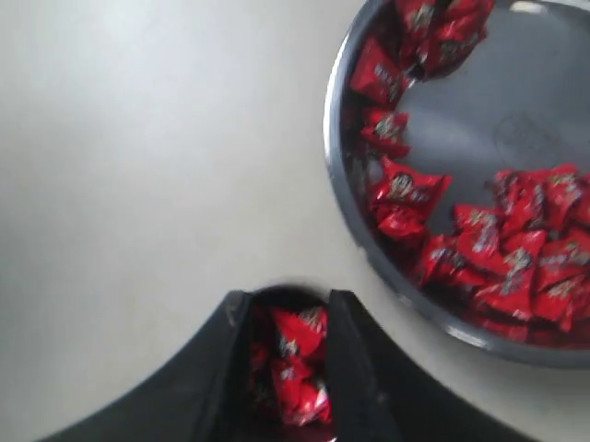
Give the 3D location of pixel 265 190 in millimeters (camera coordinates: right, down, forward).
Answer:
(-17, -7, 276)

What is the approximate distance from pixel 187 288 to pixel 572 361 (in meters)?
0.199

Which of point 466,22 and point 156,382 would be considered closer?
point 156,382

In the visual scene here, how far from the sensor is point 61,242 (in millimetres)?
280

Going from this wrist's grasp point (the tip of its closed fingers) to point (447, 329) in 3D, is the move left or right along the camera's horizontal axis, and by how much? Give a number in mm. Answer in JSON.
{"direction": "right", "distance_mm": 73}

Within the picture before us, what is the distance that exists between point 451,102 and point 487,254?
0.096m

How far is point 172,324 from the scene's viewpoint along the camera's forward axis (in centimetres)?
26.5

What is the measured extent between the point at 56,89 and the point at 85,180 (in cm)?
6.7

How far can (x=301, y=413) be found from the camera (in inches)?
7.58

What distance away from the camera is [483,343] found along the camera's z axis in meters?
0.211

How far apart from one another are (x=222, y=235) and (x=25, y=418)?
152 mm

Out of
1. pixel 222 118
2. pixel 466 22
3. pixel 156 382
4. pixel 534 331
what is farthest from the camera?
pixel 222 118

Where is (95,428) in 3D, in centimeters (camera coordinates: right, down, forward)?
(-2.6, 3.0, 6.0)

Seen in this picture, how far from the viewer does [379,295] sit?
25.9 centimetres

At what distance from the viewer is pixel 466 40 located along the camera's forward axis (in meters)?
0.262

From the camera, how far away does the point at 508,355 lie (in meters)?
0.210

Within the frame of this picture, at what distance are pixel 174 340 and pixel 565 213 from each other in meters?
0.222

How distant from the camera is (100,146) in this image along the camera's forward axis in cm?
29.0

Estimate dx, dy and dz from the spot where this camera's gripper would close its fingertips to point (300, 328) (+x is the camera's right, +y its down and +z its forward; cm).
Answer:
(0.4, 2.2, 7.6)

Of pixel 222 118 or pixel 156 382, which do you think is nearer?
pixel 156 382

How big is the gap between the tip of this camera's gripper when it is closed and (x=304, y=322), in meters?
0.079

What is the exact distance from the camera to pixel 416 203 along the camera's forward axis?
24.5 cm

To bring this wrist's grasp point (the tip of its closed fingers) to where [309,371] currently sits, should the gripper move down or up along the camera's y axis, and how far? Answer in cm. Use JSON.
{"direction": "down", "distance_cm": 4.0}

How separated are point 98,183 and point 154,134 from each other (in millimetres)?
46

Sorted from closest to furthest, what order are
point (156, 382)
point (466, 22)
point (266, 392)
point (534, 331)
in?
point (156, 382), point (266, 392), point (534, 331), point (466, 22)

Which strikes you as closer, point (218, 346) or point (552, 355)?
point (218, 346)

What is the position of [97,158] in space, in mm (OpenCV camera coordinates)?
(-124, -27, 289)
